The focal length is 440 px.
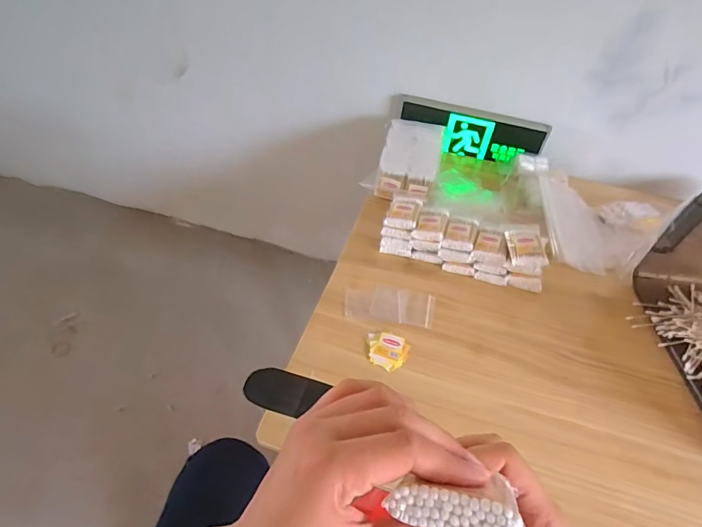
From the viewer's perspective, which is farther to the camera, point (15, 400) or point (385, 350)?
point (15, 400)

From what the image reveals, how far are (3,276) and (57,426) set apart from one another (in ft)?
1.491

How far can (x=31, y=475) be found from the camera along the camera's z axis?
3.334 ft

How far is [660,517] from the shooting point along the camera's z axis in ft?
1.738

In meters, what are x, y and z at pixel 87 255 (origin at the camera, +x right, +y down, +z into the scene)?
(-0.794, -0.026, 1.310)

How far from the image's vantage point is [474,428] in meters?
0.614

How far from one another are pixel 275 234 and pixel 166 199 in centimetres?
40.0

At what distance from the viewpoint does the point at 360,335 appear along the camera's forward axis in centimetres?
69.1

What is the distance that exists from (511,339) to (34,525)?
1.166 meters

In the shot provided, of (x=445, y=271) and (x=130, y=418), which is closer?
(x=445, y=271)

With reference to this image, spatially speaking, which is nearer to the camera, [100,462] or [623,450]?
[623,450]

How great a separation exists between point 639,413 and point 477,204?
1.499 feet

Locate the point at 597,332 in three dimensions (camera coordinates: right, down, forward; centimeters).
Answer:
(40.5, 11.3, 71.4)

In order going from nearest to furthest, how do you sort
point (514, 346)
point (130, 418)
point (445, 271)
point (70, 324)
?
1. point (514, 346)
2. point (445, 271)
3. point (130, 418)
4. point (70, 324)

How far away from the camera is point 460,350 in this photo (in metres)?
0.686

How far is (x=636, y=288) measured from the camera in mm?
788

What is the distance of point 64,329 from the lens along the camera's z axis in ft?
3.933

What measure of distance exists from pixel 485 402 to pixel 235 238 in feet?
3.338

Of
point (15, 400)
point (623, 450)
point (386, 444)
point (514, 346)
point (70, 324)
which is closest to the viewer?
point (386, 444)

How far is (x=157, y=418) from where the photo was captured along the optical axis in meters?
1.130

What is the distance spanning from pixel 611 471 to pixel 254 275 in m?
1.089

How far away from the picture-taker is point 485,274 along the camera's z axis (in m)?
0.777

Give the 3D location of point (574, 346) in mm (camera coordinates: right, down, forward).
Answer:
(356, 133, 695)
